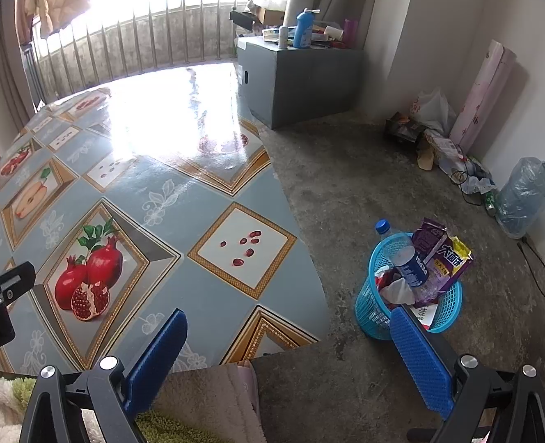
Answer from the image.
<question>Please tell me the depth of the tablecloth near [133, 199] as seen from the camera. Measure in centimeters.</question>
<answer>23.3</answer>
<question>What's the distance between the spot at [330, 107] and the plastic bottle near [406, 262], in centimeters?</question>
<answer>106.1</answer>
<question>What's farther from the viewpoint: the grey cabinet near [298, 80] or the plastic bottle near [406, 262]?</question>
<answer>grey cabinet</answer>
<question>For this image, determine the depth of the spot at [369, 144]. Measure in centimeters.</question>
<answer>115.8</answer>
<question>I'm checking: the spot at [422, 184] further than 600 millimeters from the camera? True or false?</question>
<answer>true</answer>
